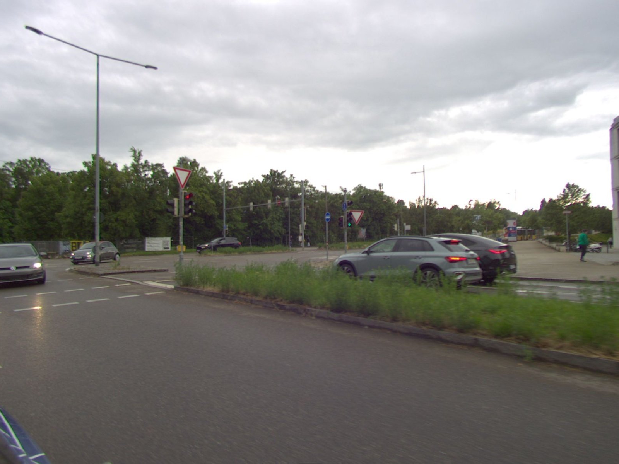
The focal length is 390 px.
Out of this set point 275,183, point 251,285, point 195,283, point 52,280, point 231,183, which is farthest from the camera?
point 275,183

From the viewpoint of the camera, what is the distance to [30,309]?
8429 millimetres

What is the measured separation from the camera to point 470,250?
968 centimetres

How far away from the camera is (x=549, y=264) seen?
18851mm

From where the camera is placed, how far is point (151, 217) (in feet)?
158

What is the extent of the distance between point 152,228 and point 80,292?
40.8 m

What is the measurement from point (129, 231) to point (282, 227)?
28.9 m

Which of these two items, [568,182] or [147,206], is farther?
[147,206]

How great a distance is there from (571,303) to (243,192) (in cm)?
5959

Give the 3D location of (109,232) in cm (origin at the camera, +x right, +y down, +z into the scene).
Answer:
(-2402, 9, 4655)

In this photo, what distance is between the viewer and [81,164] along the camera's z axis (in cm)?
4729

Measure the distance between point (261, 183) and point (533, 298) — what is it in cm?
6765

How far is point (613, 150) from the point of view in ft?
167

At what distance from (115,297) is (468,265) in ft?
29.4

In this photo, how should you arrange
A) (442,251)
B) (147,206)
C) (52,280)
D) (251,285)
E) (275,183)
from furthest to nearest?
(275,183) → (147,206) → (52,280) → (442,251) → (251,285)

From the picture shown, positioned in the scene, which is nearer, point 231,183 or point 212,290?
point 212,290

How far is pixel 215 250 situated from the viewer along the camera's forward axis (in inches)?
1514

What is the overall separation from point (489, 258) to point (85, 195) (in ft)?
160

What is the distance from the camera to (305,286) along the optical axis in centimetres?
766

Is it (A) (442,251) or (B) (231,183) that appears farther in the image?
(B) (231,183)

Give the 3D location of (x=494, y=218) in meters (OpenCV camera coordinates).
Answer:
(27.36, -2.00, 56.92)

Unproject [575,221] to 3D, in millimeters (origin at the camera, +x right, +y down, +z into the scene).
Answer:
(25916, -996, 37519)

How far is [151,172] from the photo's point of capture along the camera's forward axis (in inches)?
1975
